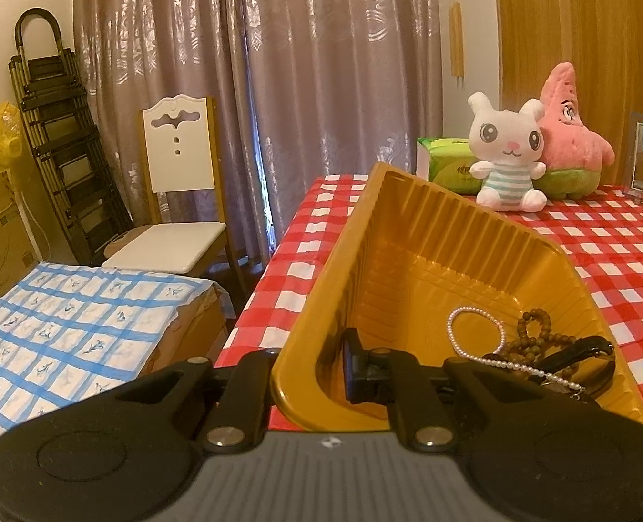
Prompt: Let me know the depth of the chair at (x=178, y=185). Use millimeters. No need to be exact. Number only.
Response: 1426

Prompt: What is the depth value of the gold plastic tray at (x=435, y=251) (millimeters)? No need to be exact. Number only.
Response: 332

Prompt: Can you tell how far the green tissue pack at (x=445, y=161) is from the camera (millimeters)? No need to be exact. Number only.
Response: 541

Prompt: Can you tell how far the blue checked box at (x=54, y=318) is from the camera (millimeters)? No need to be exact. Number only.
Response: 806

Prompt: Which of the spot at pixel (x=428, y=100) and the spot at pixel (x=103, y=259) is at the front, depth-wise?
Response: spot at pixel (x=428, y=100)

Prompt: Let me check the distance from the blue checked box at (x=54, y=318) to the green tissue pack at (x=445, y=161). Use millimeters. No need to be exact. Number only.
Response: 1061

